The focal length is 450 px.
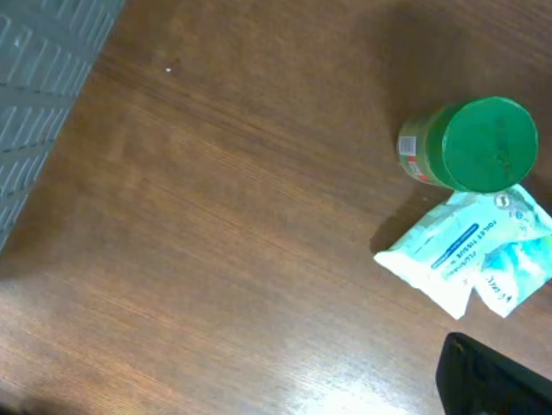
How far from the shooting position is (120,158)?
37.5 cm

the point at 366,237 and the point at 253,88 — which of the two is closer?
the point at 253,88

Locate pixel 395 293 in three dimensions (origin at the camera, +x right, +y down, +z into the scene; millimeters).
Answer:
(105, 77, 421)

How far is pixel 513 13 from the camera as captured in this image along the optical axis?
0.399m

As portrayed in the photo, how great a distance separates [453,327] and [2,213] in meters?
0.394

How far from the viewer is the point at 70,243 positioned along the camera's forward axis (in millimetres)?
380

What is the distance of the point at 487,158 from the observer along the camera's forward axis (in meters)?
0.326

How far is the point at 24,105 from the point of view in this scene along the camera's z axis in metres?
0.234

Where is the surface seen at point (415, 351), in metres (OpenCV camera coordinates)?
(0.125, 0.132, 0.432)

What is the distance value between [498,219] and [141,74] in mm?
316

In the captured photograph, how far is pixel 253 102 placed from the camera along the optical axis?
383 millimetres

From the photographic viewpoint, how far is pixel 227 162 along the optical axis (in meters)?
0.387

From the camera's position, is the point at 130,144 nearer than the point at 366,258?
Yes

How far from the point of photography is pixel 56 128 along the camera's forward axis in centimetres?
33.4

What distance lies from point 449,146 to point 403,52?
0.377 feet

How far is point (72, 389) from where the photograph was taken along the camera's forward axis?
0.399 metres

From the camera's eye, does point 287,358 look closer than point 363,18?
No

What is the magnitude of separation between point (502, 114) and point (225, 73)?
0.208 m

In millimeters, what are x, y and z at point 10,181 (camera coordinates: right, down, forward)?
(-181, -17, 287)

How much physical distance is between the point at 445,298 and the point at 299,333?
0.128 meters

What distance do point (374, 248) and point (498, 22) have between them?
215 millimetres
